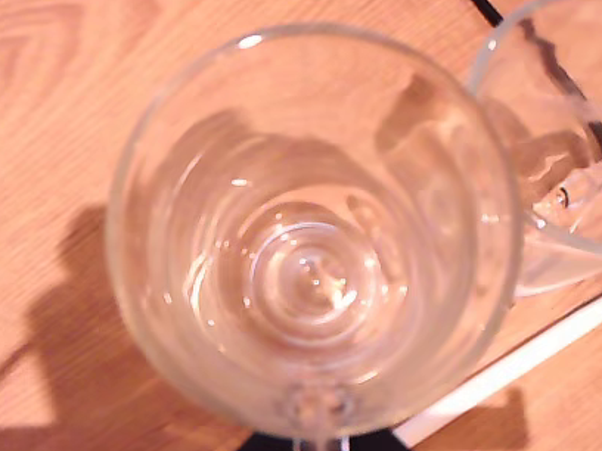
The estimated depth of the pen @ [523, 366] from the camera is 23.4 cm.
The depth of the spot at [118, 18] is 27.2 cm.
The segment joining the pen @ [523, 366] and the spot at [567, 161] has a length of 7.5 cm.
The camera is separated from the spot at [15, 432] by 22.2 cm.
